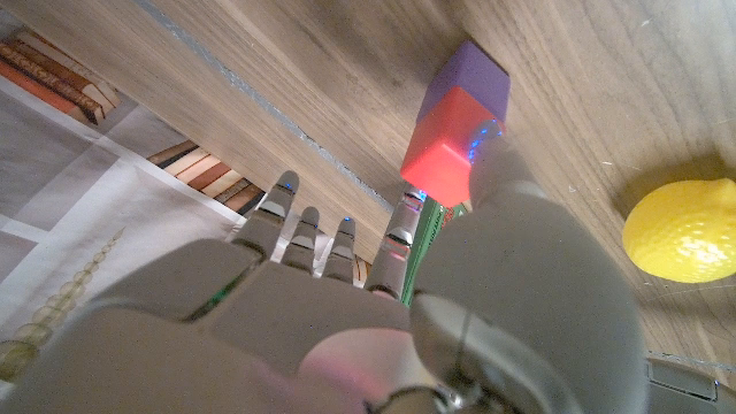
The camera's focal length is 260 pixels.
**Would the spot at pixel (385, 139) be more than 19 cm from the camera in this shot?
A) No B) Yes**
B) Yes

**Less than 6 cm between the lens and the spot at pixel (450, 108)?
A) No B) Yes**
A) No

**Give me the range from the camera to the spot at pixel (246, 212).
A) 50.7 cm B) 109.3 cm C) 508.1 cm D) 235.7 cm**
A) 50.7 cm

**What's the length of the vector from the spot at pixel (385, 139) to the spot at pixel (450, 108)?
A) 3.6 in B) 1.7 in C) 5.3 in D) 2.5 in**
C) 5.3 in

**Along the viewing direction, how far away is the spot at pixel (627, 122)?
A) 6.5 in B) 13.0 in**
A) 6.5 in

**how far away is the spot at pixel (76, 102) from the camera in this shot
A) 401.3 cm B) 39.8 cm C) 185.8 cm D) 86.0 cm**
B) 39.8 cm

